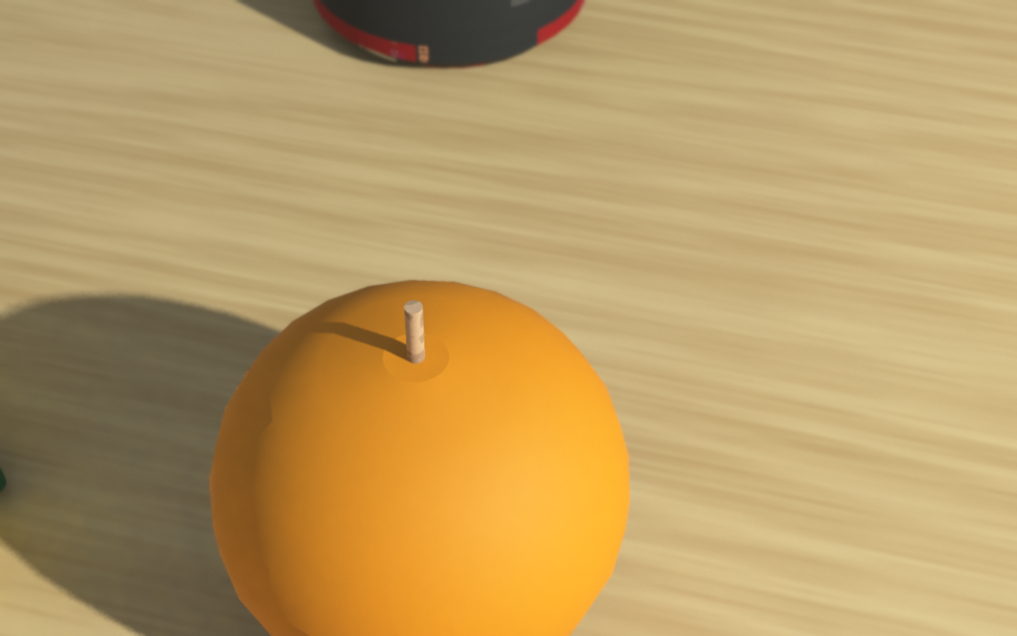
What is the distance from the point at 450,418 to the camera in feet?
0.585

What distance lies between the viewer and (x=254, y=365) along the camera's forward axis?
7.75 inches

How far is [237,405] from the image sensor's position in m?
0.192

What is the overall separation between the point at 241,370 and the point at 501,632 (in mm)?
100

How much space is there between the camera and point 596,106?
1.052ft

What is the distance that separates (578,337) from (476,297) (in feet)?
0.241

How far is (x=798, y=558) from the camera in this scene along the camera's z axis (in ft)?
0.764

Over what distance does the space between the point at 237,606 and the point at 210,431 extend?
0.039 metres

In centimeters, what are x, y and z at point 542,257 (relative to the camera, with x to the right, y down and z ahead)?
(0.7, -1.3, 28.4)

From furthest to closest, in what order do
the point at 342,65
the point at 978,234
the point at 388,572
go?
the point at 342,65 → the point at 978,234 → the point at 388,572

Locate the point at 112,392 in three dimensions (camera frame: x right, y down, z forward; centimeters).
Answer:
(-7.7, 1.5, 25.6)

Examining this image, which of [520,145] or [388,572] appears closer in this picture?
[388,572]

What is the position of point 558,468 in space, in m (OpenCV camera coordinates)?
(0.007, 0.021, 0.182)

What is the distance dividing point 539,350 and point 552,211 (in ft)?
0.352

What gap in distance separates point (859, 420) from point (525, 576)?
0.101 meters

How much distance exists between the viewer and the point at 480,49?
12.60 inches

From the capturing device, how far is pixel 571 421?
0.611 feet

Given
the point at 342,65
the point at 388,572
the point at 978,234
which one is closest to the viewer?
the point at 388,572

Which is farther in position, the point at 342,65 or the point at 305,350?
the point at 342,65

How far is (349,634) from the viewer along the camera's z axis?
18.0cm

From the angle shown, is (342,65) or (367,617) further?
(342,65)

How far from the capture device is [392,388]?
0.592 ft
